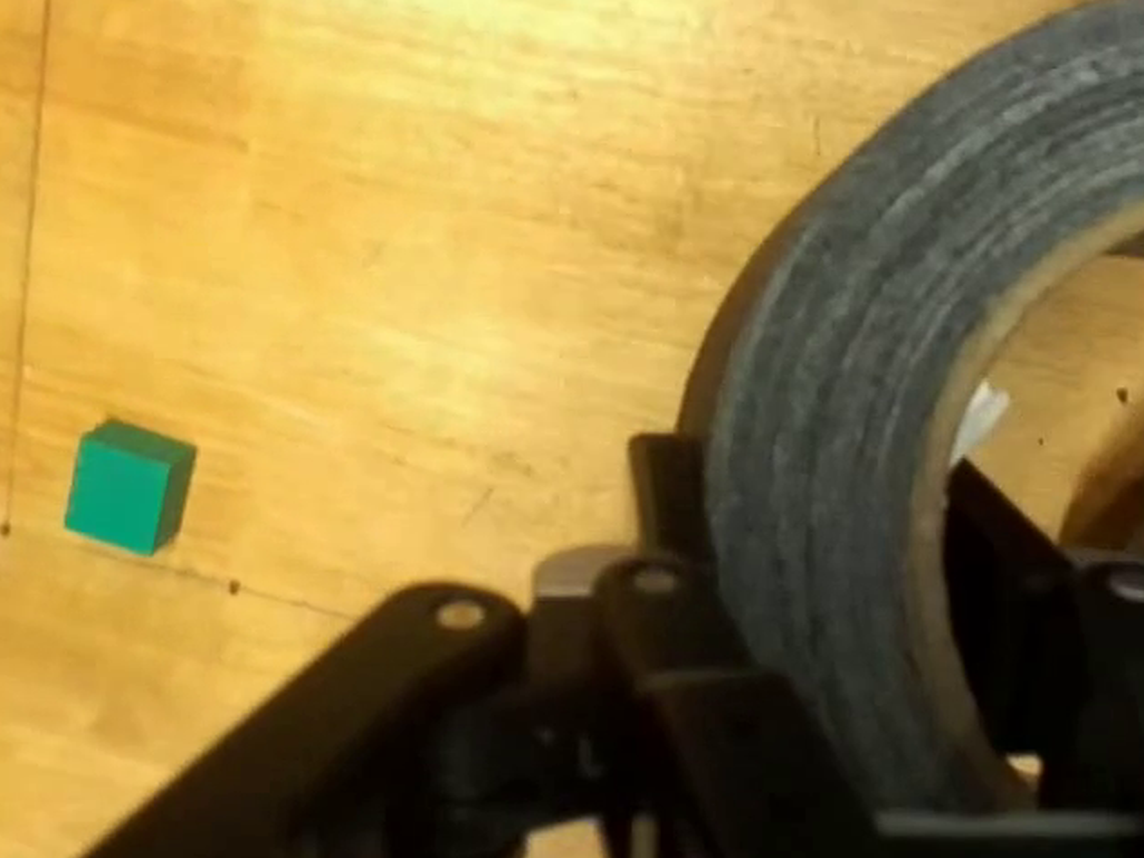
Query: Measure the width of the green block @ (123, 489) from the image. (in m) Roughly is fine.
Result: Around 0.04 m, I'd say.
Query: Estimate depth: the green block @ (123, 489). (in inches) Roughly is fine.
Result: The depth is 17 in.
